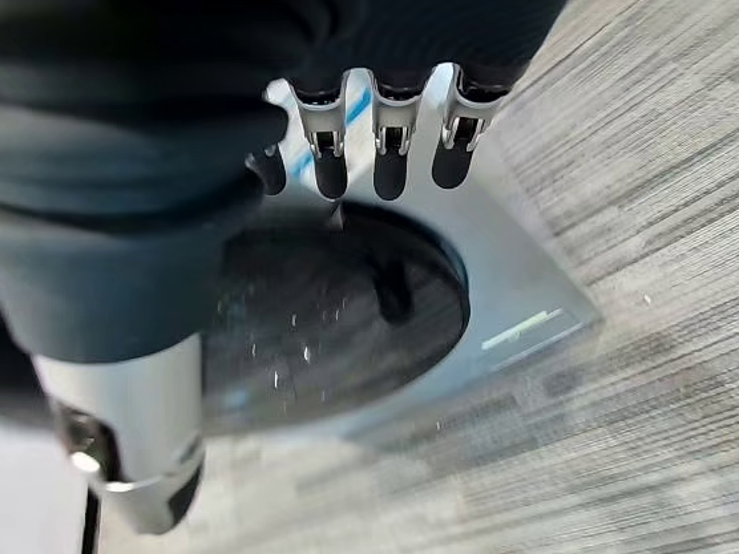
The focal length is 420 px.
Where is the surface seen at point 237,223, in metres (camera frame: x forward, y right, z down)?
(0.063, -0.020, -0.008)

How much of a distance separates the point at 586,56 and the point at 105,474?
0.887 metres

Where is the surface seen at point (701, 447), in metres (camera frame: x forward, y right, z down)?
(0.515, 0.397, 0.205)

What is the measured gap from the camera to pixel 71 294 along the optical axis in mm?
53

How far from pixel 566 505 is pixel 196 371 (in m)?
0.662

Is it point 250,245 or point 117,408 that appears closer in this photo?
point 117,408

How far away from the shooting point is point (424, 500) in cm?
71.3

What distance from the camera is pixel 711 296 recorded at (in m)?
0.548

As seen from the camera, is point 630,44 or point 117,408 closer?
point 117,408

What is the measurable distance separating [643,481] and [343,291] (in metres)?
0.493

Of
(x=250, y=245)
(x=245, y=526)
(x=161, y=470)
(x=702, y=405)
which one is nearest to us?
(x=161, y=470)

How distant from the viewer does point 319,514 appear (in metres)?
0.845

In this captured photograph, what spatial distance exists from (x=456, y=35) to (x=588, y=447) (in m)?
0.646

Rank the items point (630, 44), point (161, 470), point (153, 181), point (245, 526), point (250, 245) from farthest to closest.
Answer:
point (245, 526) > point (630, 44) > point (250, 245) > point (161, 470) > point (153, 181)

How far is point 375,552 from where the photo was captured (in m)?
0.743

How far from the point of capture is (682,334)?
55.7cm

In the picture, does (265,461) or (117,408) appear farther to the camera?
(265,461)

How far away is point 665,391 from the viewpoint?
553 millimetres

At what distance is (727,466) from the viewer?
19.54 inches

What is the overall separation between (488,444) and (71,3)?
72.9 centimetres

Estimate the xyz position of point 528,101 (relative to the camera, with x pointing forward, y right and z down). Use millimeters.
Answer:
(794, 289, -321)

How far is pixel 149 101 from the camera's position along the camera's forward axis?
45 mm

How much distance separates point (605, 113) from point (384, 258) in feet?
1.923
